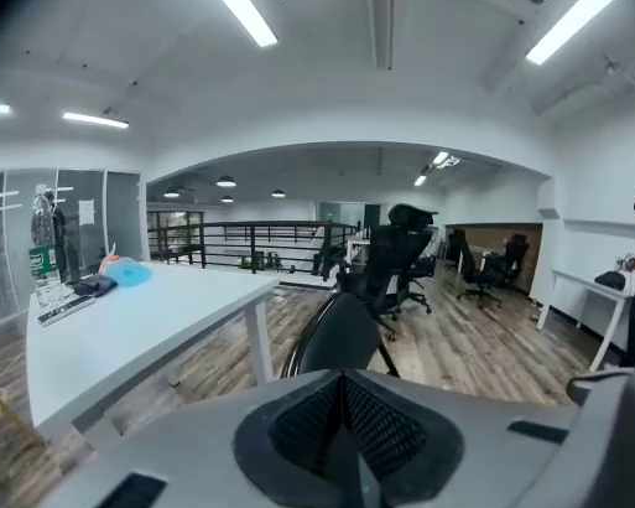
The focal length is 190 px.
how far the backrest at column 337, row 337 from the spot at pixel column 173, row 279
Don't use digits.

sixty-three centimetres

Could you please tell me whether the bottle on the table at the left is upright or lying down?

It is upright.

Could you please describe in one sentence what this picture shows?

It shows a wide-angle view of a bright office with white walls, wood-look flooring, desks, several office chairs and a railing, with part of the gripper in the foreground.

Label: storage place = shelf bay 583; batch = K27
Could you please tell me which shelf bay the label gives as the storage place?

Shelf bay 583

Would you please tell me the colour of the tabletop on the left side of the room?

The tabletop is white.

